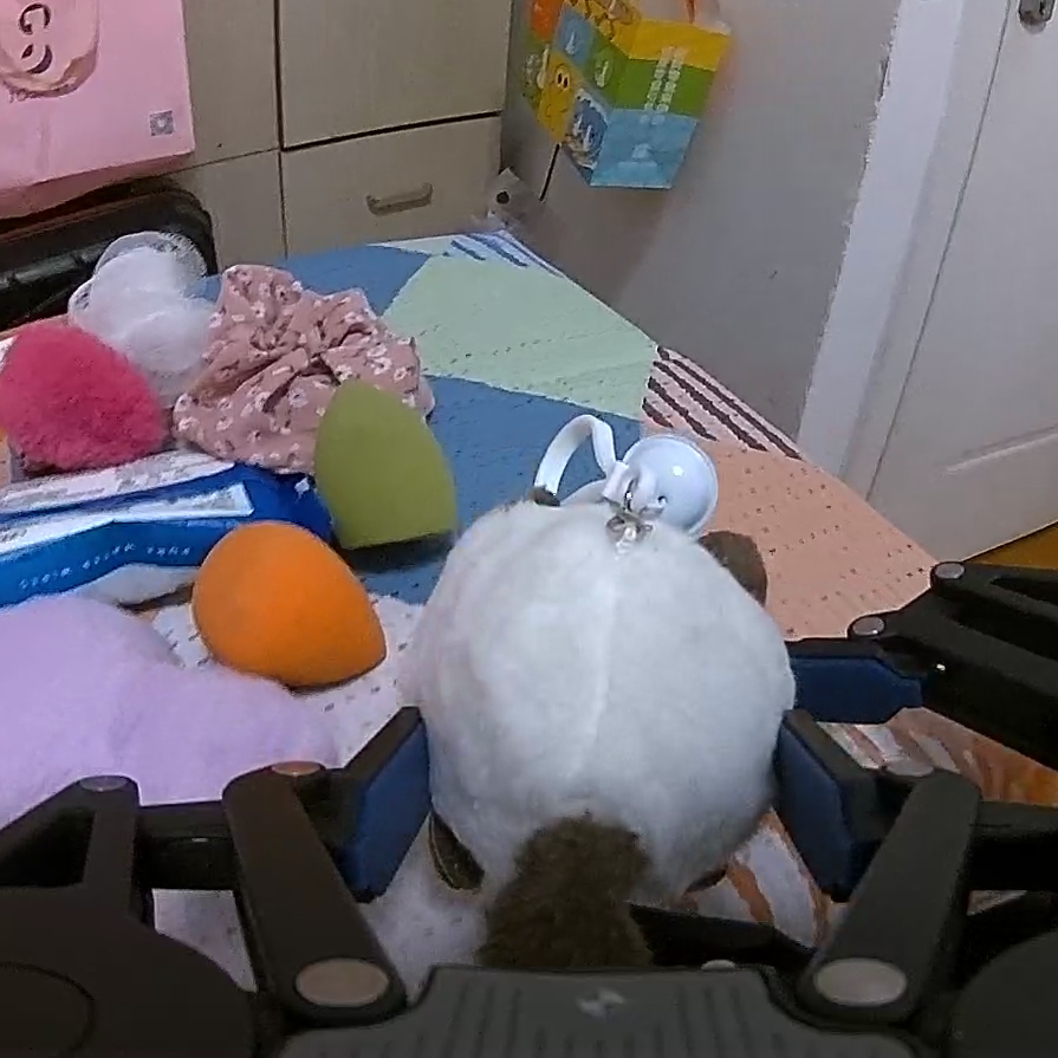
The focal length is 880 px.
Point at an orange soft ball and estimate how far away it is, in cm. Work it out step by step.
Location: (279, 605)
Edges: (246, 525), (315, 687)
Size in the image = sqrt((315 - 246)**2 + (687 - 525)**2) = 176 px
Real size ~ 4.5 cm
Distance from the camera = focal length * real size / size in the image = 880 * 4.5 / 176 = 22.5 cm
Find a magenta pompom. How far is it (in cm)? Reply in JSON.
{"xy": [76, 402], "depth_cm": 24.4}
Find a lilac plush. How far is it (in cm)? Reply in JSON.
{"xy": [50, 690], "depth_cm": 16.7}
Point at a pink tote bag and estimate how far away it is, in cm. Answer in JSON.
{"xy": [43, 77], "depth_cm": 67.9}
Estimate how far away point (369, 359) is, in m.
0.279
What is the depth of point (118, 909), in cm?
6.5
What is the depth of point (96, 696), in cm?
17.0
